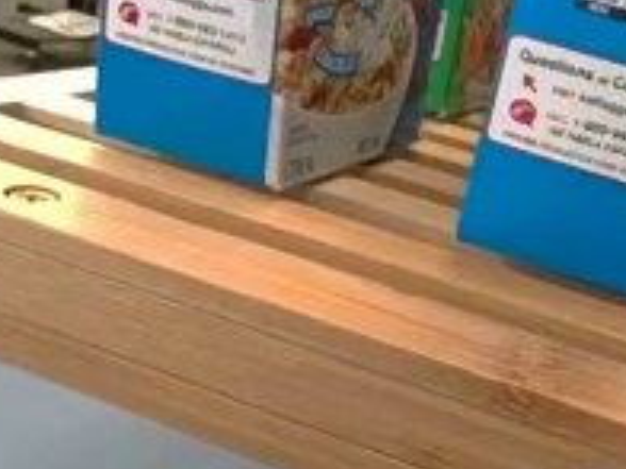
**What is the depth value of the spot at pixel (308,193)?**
20.5 centimeters

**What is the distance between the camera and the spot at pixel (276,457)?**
15.8 centimeters

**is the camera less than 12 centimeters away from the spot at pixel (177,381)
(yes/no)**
no

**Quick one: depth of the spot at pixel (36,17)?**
492.6 centimeters

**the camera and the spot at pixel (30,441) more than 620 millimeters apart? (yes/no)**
no

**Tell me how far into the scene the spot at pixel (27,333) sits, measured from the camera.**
17.4 centimeters

